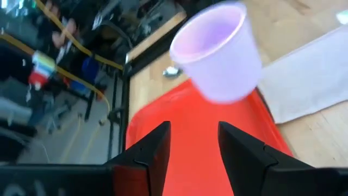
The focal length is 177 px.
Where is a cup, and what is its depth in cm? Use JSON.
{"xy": [218, 54], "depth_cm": 16.9}
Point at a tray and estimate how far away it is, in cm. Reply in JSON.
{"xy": [201, 142], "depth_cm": 36.6}
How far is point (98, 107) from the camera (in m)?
2.607
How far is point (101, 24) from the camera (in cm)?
159.2
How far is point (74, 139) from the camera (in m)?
2.611
